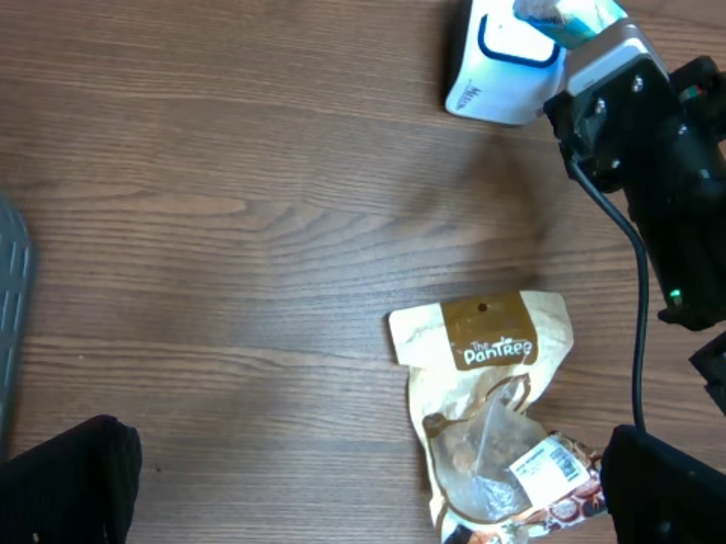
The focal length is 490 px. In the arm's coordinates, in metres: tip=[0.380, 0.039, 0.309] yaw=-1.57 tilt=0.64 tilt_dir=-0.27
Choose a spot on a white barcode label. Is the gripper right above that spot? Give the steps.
White barcode label: at (549, 470)
Going straight down, the gripper lands at: (287, 375)
Error right in the image ≈ 0.195 m
Error up in the image ≈ -0.068 m
Image right, in the arm's axes = (cos(yaw), sin(yaw)) = (cos(-1.57), sin(-1.57)) = (0.001, -1.000)
Image up, in the arm's axes = (-sin(yaw), cos(yaw)) = (1.000, 0.001)
Move = error right · image right + error up · image up = 0.195 · (0.001, -1.000) + (-0.068) · (1.000, 0.001) = (-0.068, -0.195) m
Target = tip + move = (0.380, 0.039) + (-0.068, -0.195) = (0.312, -0.156) m
Length of the move = √((-0.068)² + (-0.195)²) = 0.207 m
Lined up (within 0.02 m)? 0.207 ≥ 0.02, so no
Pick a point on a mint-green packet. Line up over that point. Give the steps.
Mint-green packet: at (572, 27)
Going straight down, the gripper lands at: (287, 375)
Error right in the image ≈ 0.173 m
Error up in the image ≈ 0.234 m
Image right, in the arm's axes = (cos(yaw), sin(yaw)) = (cos(-1.57), sin(-1.57)) = (0.001, -1.000)
Image up, in the arm's axes = (-sin(yaw), cos(yaw)) = (1.000, 0.001)
Move = error right · image right + error up · image up = 0.173 · (0.001, -1.000) + 0.234 · (1.000, 0.001) = (0.234, -0.173) m
Target = tip + move = (0.380, 0.039) + (0.234, -0.173) = (0.614, -0.134) m
Length of the move = √(0.234² + (-0.173)²) = 0.291 m
Lined up already (within 0.02 m)? 0.291 ≥ 0.02, so no
